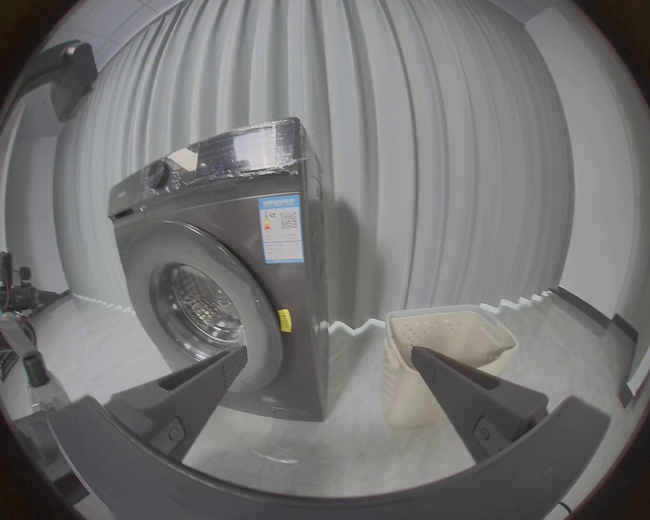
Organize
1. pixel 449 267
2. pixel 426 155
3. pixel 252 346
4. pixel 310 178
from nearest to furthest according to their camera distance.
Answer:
pixel 310 178, pixel 252 346, pixel 426 155, pixel 449 267

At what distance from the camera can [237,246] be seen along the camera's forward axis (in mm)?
293

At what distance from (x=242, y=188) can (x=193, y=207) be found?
112 millimetres

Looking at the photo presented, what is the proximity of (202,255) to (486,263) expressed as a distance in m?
1.310

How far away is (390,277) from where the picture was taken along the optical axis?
906mm

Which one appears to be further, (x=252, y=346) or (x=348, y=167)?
(x=348, y=167)

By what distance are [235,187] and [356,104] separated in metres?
0.737

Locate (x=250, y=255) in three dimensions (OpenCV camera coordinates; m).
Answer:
(-0.131, -0.008, 0.296)

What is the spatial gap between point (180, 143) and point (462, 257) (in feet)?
5.595

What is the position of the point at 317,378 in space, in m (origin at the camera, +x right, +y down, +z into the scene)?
(-0.020, 0.298, 0.390)

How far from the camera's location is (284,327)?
0.340 meters

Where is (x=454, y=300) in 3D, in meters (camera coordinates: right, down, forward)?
(0.783, 0.242, 0.901)

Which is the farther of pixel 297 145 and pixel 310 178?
pixel 310 178

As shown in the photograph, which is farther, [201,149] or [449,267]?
[449,267]

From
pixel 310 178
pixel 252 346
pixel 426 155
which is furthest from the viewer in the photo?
pixel 426 155

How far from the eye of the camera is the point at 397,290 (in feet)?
3.008

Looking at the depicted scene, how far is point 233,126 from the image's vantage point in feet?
2.165

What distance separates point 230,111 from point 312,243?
2.847 feet

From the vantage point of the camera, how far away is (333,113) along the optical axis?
676mm

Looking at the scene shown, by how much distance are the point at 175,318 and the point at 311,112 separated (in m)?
0.929

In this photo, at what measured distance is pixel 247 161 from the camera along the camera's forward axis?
0.785ft

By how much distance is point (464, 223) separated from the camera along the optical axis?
2.523 feet

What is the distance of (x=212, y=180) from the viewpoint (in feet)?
0.817
